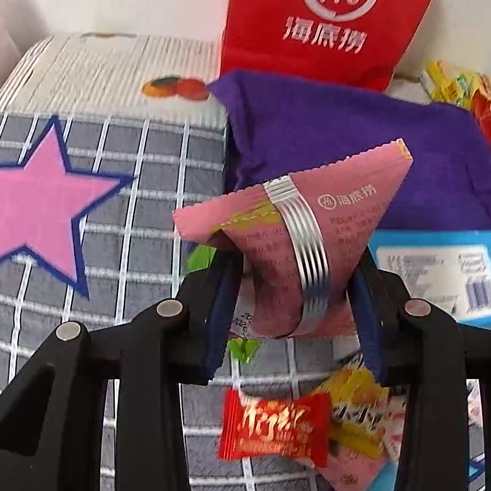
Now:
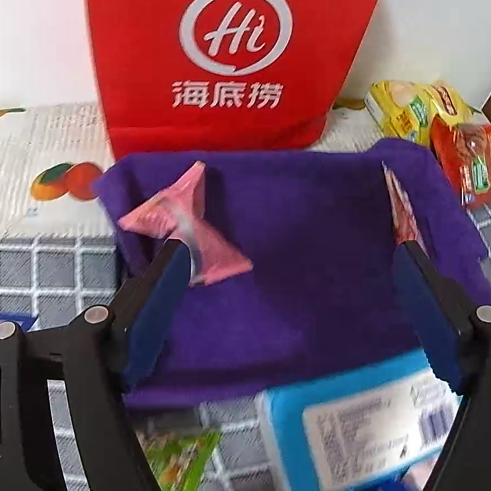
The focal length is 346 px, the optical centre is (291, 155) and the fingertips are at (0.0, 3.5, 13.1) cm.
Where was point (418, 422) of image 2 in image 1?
[465, 287]
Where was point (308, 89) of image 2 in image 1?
[384, 41]
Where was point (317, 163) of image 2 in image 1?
[386, 103]
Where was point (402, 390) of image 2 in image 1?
[452, 255]
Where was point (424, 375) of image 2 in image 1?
[470, 250]
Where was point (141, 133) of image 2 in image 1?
[250, 57]
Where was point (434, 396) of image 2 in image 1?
[477, 269]
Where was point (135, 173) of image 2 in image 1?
[244, 84]
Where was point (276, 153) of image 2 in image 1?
[355, 89]
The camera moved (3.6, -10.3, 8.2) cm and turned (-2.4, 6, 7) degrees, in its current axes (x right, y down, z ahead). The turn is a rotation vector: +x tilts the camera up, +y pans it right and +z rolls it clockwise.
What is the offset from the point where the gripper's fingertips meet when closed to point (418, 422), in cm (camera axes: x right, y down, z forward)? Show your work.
In image 1: (465, 287)
Lens distortion: too large to triangulate
Estimated depth ≈ 16.9 cm
Right of the camera ≈ 8.6 cm
Down from the camera ≈ 18.1 cm
From the fingertips = (right, down, depth) − fingertips = (8.6, 18.1, 16.9) − (0.0, 3.5, 13.1) = (8.6, 14.6, 3.8) cm
Is that point where the fingertips would close? no
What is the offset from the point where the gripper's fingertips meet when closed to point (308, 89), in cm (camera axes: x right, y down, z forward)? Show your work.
In image 1: (384, 41)
Lens distortion: too large to triangulate
Estimated depth ≈ 31.3 cm
Right of the camera = (x − centre x) × depth ÷ focal length = (308 − 291) × 31.3 ÷ 346 = 1.5 cm
Down from the camera = (y − centre y) × depth ÷ focal length = (89 − 155) × 31.3 ÷ 346 = -6.0 cm
From the fingertips = (right, down, depth) − fingertips = (1.5, -6.0, 31.3) − (0.0, 3.5, 13.1) = (1.5, -9.5, 18.2) cm
Is that point where the fingertips would close? no
